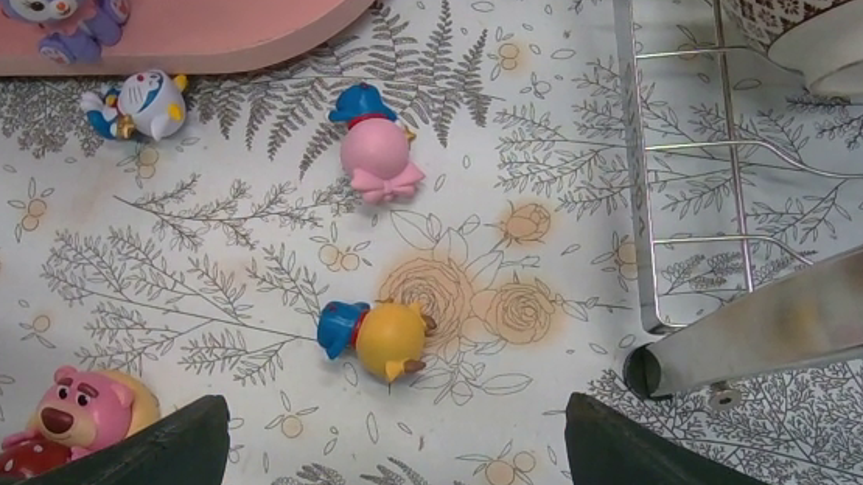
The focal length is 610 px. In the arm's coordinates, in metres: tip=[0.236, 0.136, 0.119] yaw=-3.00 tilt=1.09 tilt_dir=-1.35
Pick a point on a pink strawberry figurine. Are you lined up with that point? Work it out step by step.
Pink strawberry figurine: at (378, 165)
Spot straight below the gripper: (434, 432)
Offset right in the picture: about -0.020 m
Offset up in the picture: about 0.108 m
Picture right, in the arm's axes = (cos(yaw), sin(yaw)) = (cos(-3.00), sin(-3.00)) = (-0.990, -0.141)
Picture up, in the arm's axes = (-sin(yaw), cos(yaw)) = (0.141, -0.990)
Move = offset right * picture right + offset up * picture up = -0.020 * (-0.990, -0.141) + 0.108 * (0.141, -0.990) = (0.035, -0.104) m
Goal = tip + move = (0.236, 0.136) + (0.035, -0.104) = (0.271, 0.032) m
Length of the move = sqrt(0.035^2 + (-0.104)^2) = 0.110 m
Lined up (within 0.02 m)? 0.110 >= 0.02, so no
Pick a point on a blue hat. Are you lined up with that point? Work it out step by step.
Blue hat: at (361, 100)
Spot straight below the gripper: (434, 432)
Offset right in the picture: about -0.029 m
Offset up in the picture: about 0.138 m
Picture right, in the arm's axes = (cos(yaw), sin(yaw)) = (cos(-3.00), sin(-3.00)) = (-0.990, -0.141)
Picture up, in the arm's axes = (-sin(yaw), cos(yaw)) = (0.141, -0.990)
Move = offset right * picture right + offset up * picture up = -0.029 * (-0.990, -0.141) + 0.138 * (0.141, -0.990) = (0.048, -0.133) m
Goal = tip + move = (0.236, 0.136) + (0.048, -0.133) = (0.284, 0.003) m
Length of the move = sqrt(0.048^2 + (-0.133)^2) = 0.141 m
Lined up (within 0.02 m)? 0.141 >= 0.02, so no
